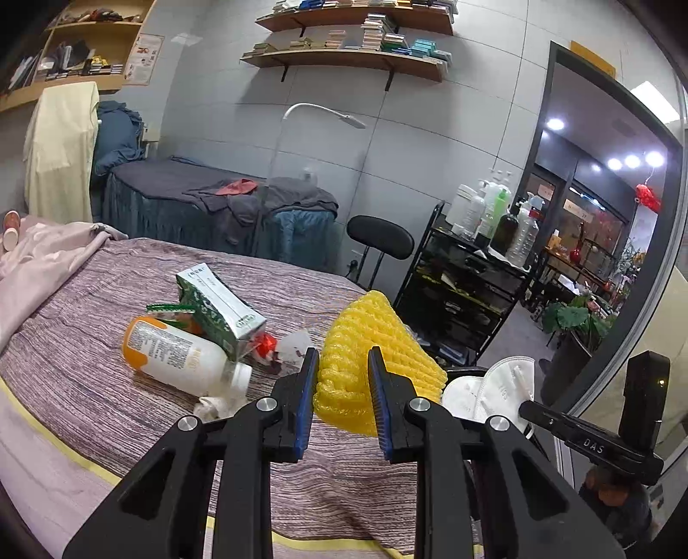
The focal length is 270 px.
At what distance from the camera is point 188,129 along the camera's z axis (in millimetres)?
1666

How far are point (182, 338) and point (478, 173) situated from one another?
1.200m

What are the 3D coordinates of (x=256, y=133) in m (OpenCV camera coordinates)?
(-0.561, -0.979, 1.400)

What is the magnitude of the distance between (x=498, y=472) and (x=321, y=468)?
212mm

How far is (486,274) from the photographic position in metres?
0.680

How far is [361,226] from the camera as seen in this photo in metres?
1.111

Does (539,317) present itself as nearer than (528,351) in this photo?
No

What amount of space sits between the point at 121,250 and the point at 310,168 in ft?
3.627

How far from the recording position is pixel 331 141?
48.30 inches

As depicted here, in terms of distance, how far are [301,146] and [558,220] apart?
394.8 centimetres

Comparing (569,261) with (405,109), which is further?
(569,261)

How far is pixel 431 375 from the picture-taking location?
146 mm

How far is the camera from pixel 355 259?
1375mm

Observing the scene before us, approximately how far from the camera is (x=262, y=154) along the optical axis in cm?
142.9

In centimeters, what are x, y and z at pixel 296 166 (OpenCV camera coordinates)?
(-27.3, -68.5, 135.8)

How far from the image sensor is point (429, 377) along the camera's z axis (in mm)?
143

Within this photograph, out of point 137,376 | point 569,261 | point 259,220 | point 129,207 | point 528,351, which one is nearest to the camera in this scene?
point 137,376
